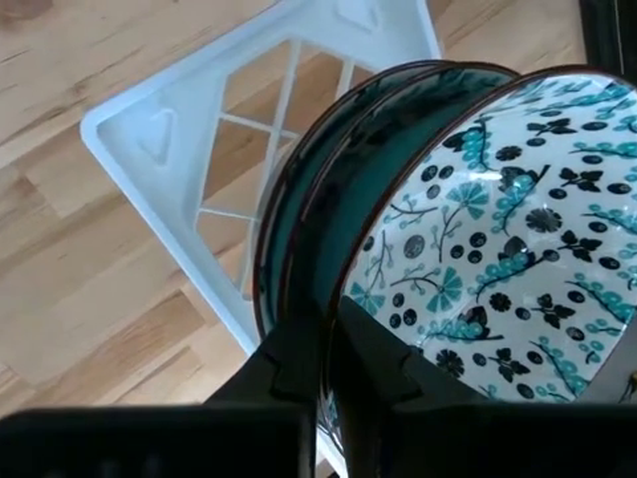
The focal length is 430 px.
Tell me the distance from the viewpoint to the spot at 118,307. Approx. 29.4 centimetres
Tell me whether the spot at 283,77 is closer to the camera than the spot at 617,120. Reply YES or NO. NO
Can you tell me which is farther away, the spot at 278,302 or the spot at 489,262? The spot at 489,262
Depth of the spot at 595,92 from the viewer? Approx. 12.7 centimetres
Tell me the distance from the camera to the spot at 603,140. Approx. 14.4 centimetres
